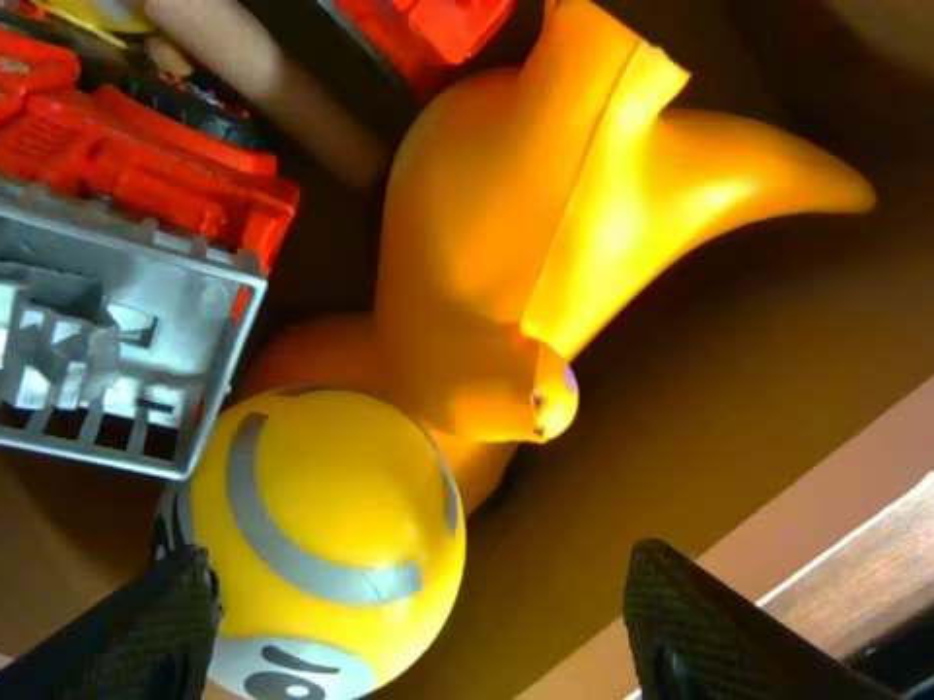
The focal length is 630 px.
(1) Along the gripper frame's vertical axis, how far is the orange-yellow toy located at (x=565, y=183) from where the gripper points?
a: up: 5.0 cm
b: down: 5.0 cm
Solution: a
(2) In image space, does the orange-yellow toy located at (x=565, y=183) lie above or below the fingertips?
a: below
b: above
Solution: b
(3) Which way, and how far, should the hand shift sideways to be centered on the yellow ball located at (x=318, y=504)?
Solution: left: 1.8 cm
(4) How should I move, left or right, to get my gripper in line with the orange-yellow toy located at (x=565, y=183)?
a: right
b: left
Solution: a
